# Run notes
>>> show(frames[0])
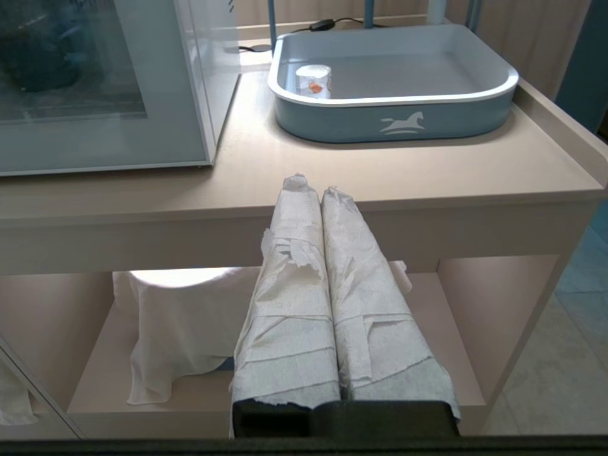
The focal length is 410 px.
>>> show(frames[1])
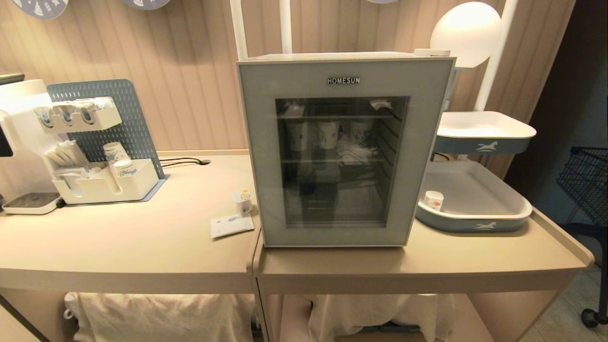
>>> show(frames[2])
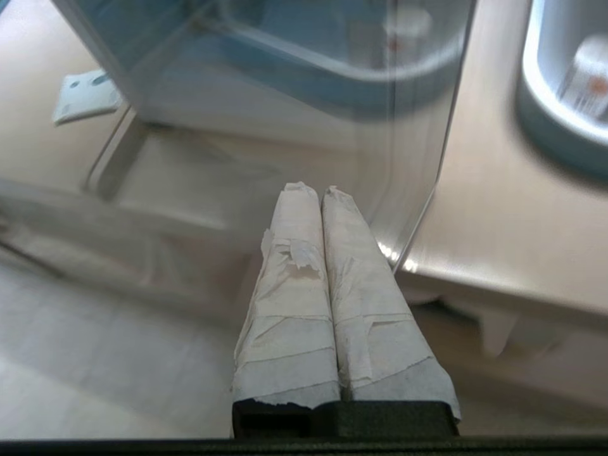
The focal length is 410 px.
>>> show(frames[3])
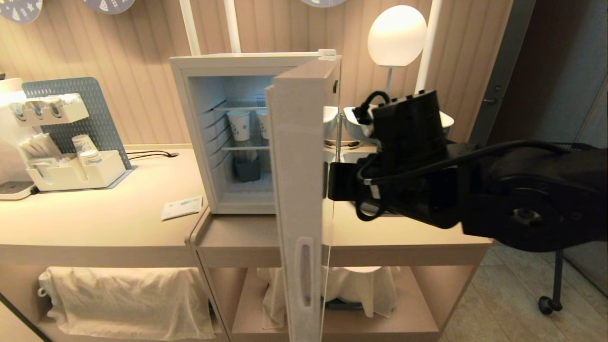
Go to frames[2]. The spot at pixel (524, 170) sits 422 mm from the camera.
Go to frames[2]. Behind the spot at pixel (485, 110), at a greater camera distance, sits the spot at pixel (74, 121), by 136 mm.
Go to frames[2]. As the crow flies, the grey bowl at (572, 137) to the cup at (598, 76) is 62 mm.
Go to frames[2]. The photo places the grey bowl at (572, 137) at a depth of 390 mm.
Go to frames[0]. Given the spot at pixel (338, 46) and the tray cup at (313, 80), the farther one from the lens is the spot at pixel (338, 46).
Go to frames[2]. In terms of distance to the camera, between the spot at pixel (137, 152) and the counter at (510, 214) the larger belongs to the spot at pixel (137, 152).
